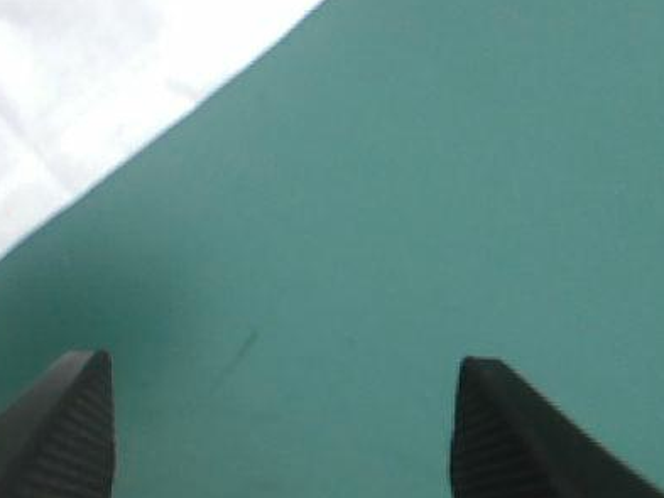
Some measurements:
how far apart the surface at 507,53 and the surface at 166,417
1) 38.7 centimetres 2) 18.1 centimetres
2)
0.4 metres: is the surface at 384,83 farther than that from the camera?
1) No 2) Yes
1)
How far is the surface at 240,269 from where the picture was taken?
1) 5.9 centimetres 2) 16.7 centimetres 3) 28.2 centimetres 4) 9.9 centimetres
3)
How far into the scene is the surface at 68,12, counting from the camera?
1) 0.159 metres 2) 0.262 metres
2)
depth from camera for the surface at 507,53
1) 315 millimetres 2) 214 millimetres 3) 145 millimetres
1)
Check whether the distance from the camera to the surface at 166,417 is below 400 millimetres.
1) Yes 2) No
1)
